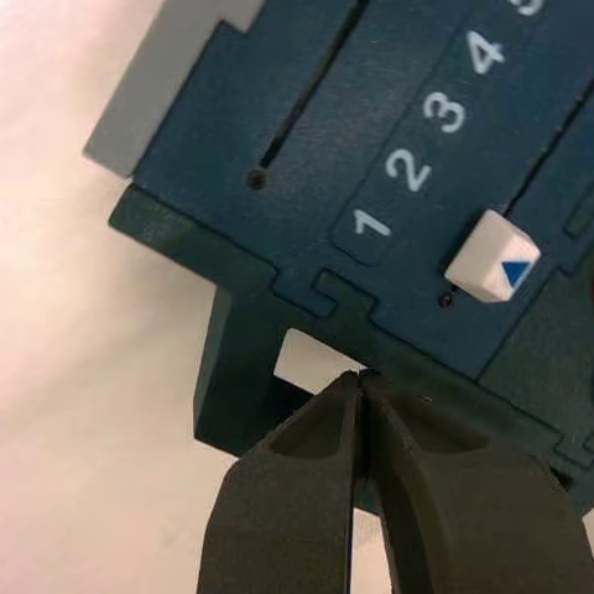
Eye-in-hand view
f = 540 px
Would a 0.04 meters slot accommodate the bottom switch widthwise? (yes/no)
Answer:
Yes
